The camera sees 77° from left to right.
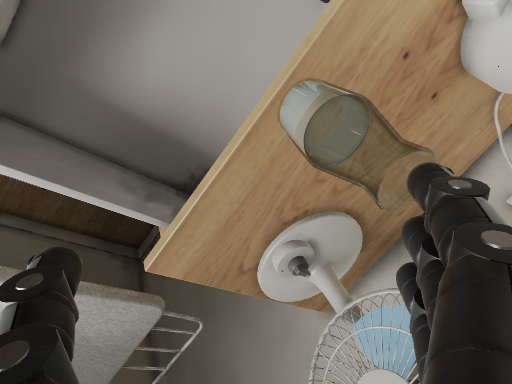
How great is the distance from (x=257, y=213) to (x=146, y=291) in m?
1.136

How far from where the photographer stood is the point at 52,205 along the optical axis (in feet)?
4.396

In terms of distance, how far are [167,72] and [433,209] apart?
484 mm

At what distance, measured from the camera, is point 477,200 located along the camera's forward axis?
0.291 ft

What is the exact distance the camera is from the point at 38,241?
1293 mm

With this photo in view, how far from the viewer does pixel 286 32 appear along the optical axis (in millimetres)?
533

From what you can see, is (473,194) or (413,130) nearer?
(473,194)

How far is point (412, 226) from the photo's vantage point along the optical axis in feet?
0.418

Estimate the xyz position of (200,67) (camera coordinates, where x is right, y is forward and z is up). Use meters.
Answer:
(-0.089, 0.512, 0.199)

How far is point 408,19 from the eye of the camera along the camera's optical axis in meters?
0.398

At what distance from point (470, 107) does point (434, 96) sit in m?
0.095

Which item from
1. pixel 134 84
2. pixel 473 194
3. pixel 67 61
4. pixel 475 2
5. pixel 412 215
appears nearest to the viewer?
pixel 473 194

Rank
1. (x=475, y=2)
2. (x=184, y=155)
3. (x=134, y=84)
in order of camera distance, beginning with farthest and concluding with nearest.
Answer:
(x=184, y=155) → (x=134, y=84) → (x=475, y=2)

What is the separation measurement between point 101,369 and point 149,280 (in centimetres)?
80.2

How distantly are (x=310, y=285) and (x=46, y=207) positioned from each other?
4.048ft

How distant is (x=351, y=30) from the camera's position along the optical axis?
1.239 ft

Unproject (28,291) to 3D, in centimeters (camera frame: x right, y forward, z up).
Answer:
(-7.2, 10.2, -3.2)

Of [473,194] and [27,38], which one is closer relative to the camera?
[473,194]

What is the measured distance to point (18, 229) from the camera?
4.172 feet

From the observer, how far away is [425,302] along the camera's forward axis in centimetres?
9.7

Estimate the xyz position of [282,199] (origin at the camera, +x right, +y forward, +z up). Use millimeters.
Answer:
(40, 485, -11)

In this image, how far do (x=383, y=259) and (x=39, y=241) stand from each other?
129.8 centimetres
